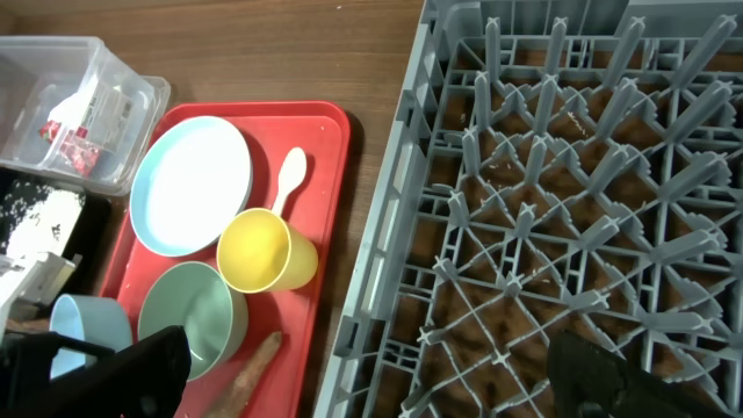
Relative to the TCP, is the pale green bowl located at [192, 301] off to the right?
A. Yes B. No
B
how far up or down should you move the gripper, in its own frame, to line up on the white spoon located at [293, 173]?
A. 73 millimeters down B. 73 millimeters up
A
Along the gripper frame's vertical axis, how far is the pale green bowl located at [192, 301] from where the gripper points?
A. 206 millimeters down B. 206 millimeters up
A
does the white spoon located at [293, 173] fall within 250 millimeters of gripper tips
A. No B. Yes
A
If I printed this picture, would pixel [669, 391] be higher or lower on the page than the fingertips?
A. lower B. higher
A
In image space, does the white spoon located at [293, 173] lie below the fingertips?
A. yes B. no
B
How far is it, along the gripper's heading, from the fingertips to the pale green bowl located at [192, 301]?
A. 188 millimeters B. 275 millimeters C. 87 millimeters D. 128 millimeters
B
